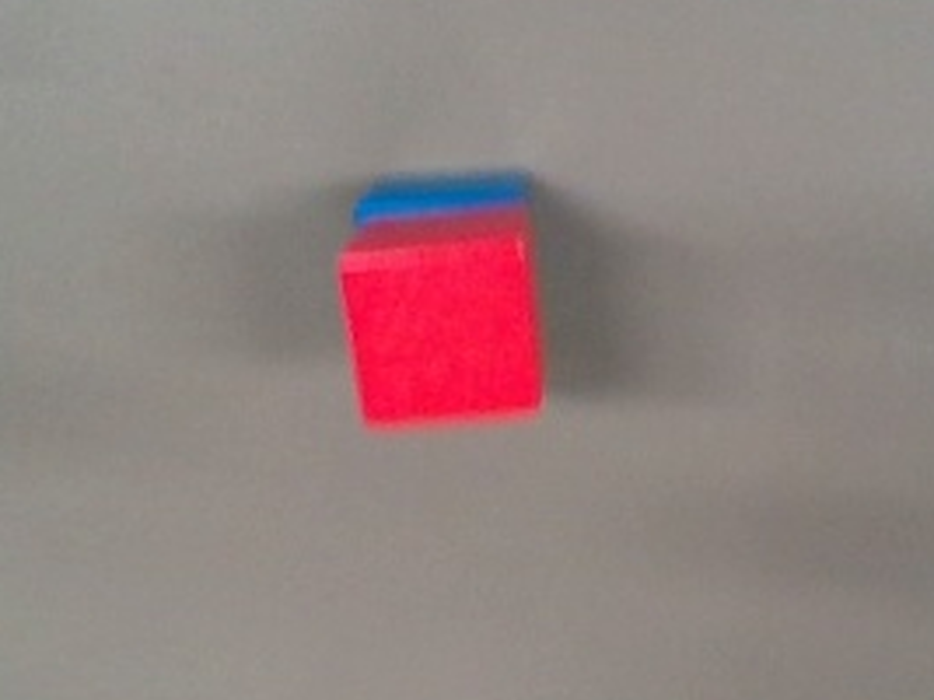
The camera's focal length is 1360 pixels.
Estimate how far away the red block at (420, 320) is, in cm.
36.0
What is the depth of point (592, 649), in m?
0.500
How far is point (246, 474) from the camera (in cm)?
47.9
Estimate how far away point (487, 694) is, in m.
0.508
